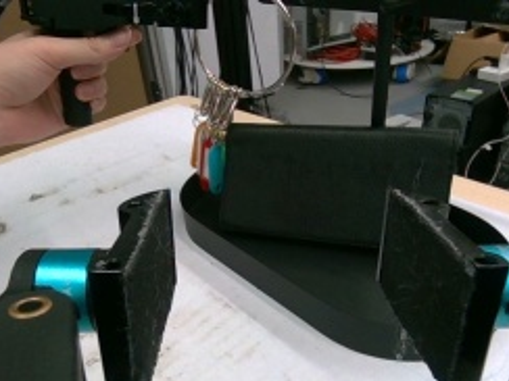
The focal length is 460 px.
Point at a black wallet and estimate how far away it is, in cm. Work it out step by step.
Location: (311, 173)
Opposite edges: (225, 180), (450, 190)
Size in the image = √((450 - 225)² + (190 - 180)²) = 225 px
True size ≈ 18.1 cm
Distance from the camera = focal length · true size / size in the image = 460 · 18.1 / 225 = 37.0 cm
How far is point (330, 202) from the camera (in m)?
0.368
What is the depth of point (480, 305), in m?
0.077
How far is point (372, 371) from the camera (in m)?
0.275
